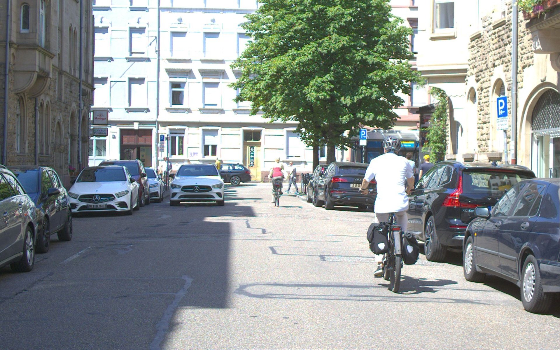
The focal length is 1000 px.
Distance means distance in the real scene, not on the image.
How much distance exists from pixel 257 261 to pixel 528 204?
4.75 metres

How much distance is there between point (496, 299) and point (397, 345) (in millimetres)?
3511

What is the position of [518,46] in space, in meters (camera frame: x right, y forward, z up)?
(6.46, 26.89, 3.33)

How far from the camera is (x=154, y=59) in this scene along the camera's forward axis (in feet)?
234

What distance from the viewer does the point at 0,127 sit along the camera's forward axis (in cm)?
3379

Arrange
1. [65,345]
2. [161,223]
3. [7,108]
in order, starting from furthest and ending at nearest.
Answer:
[7,108] > [161,223] > [65,345]

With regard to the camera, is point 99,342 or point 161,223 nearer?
point 99,342

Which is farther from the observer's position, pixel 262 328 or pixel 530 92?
pixel 530 92

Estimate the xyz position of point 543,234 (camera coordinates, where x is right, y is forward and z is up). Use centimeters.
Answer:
(281, 1059, -67)

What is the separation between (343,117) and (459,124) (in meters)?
9.55

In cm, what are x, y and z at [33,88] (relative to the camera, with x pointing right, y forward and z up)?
(-846, 3464, 285)

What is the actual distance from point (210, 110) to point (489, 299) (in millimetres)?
60669

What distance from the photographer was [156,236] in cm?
2017

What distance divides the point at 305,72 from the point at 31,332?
34.2 metres

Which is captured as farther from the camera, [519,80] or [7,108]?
[7,108]

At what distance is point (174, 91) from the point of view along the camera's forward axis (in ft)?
234

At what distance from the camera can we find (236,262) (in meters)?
14.7

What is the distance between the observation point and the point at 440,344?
8.53 metres

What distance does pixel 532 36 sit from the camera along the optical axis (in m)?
25.7

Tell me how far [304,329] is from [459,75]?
79.8 ft

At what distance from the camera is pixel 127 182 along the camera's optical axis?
28.6 metres

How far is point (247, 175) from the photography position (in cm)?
6678

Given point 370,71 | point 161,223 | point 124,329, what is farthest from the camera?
point 370,71
